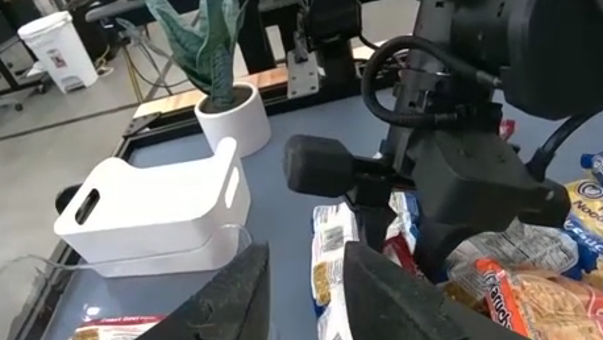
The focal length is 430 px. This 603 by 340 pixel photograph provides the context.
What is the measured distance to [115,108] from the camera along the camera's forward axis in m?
3.153

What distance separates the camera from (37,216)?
87.62 inches

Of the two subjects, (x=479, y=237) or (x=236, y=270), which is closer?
(x=236, y=270)

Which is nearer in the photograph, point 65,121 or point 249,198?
point 249,198

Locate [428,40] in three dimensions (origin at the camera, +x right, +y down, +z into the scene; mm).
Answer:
(71, -73, 249)

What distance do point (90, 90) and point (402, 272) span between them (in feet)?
13.345

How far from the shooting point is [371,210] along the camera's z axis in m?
0.280

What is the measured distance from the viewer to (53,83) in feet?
13.150

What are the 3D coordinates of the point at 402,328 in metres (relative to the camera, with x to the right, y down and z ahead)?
(0.017, 0.026, 0.071)

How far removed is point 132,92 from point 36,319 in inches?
125.75

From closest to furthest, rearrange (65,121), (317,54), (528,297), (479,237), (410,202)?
(528,297) < (479,237) < (410,202) < (317,54) < (65,121)

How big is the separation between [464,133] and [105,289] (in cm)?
40.9

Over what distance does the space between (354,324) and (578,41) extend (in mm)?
156

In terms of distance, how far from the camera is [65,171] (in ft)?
8.421

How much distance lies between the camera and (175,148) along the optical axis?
2.212ft

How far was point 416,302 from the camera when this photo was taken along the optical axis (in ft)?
0.239

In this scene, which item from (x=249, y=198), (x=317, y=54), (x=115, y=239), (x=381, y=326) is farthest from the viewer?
(x=317, y=54)

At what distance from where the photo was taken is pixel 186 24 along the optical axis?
543 mm

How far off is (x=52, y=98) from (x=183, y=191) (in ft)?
12.890

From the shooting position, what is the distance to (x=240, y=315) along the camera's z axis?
66mm

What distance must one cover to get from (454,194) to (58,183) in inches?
107.44

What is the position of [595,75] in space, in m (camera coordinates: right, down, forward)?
(0.120, -0.038, 0.185)

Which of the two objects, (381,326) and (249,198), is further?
(249,198)
